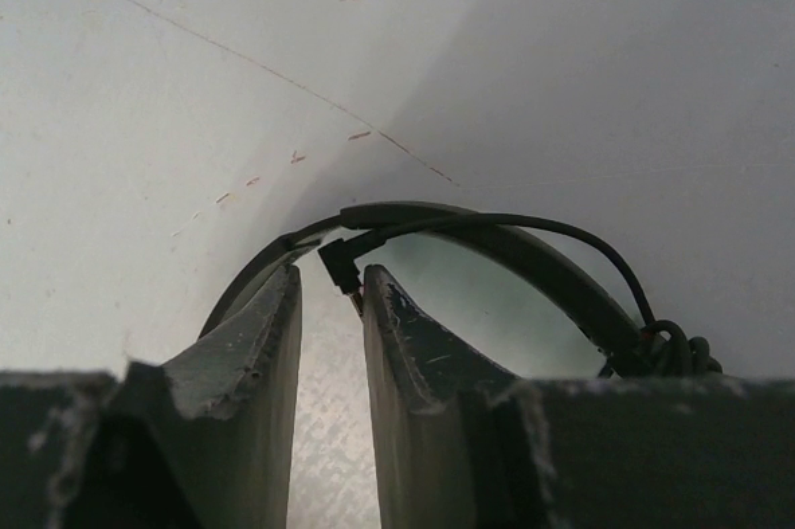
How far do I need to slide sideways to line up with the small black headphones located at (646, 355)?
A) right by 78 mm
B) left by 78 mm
A)
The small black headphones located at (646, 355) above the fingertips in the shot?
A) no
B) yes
A)
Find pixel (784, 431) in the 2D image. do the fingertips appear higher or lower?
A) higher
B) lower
A)
